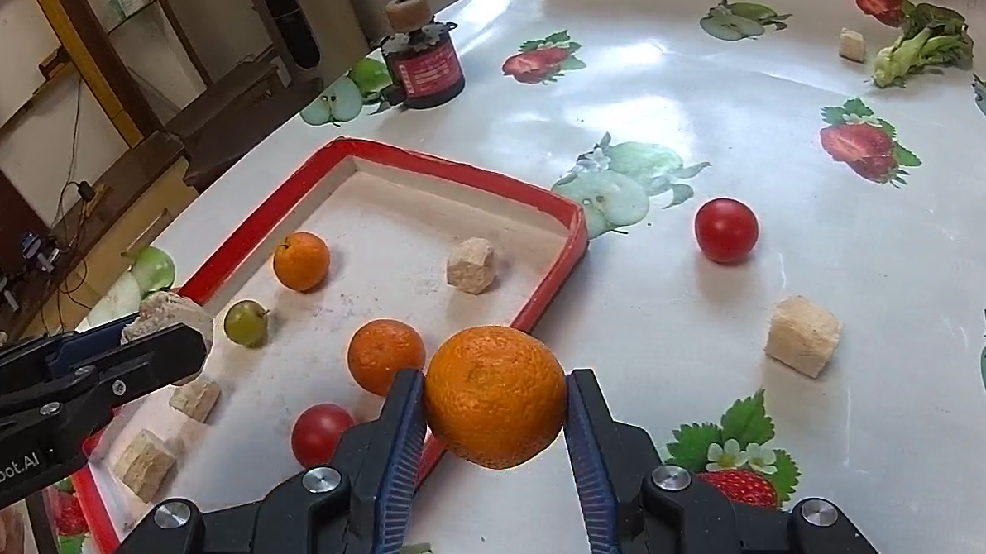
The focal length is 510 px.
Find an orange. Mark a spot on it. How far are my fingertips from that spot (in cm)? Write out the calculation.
Where the fingertips would meet: pixel (495, 392), depth: about 12.9 cm
Orange: pixel (495, 407), depth: about 11.1 cm
Ahead = object depth - fingertip depth = 11.1 - 12.9 = -1.8 cm
Right of the fingertips: about 0.0 cm
Down from the fingertips: about -0.2 cm
Straight-line distance = sqrt(ahead^2 + right^2 + down^2) = sqrt((-1.8)^2 + 0.0^2 + (-0.2)^2) = 1.8 cm
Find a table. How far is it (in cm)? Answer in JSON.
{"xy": [767, 145], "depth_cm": 28.6}
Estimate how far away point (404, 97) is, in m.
0.407
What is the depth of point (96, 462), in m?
0.239
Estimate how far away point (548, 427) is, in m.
0.114
